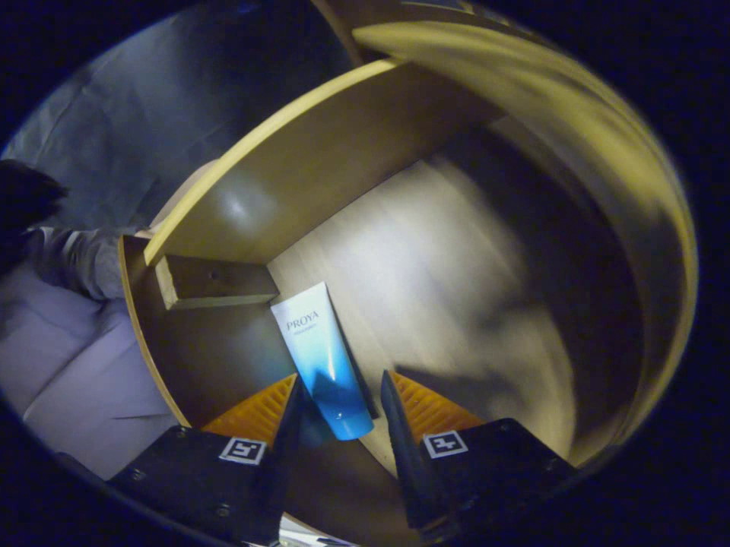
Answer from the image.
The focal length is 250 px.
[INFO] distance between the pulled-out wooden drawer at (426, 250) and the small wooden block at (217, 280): 138 mm.
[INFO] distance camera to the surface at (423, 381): 154 mm.
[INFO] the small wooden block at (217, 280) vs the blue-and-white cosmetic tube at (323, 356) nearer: The small wooden block.
